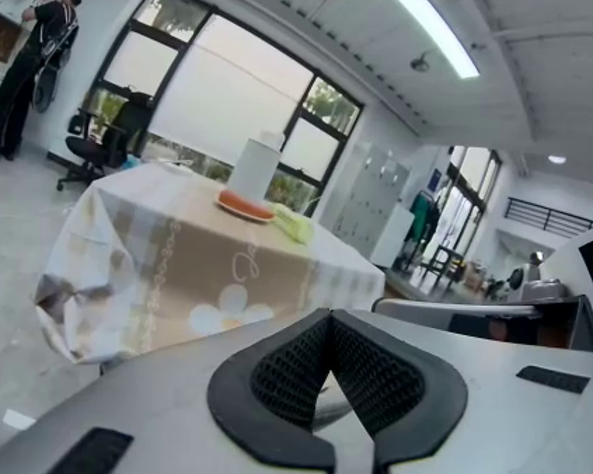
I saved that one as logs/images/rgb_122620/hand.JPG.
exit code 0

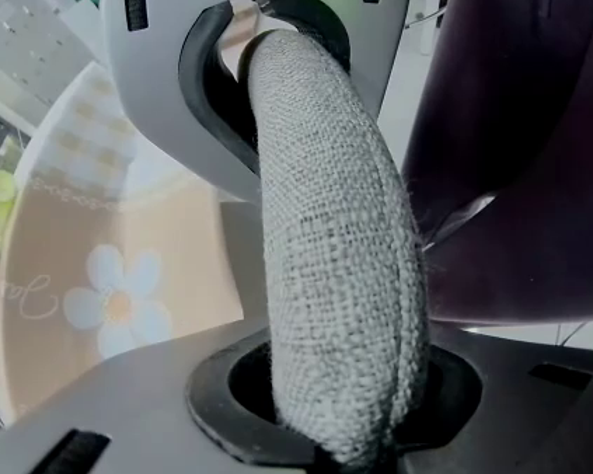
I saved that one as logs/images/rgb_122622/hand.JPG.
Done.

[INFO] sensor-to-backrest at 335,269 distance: 0.04 metres
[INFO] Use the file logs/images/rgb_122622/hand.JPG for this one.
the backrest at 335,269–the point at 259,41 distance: 0.09 metres
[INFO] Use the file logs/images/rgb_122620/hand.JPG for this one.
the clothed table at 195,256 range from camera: 0.40 metres
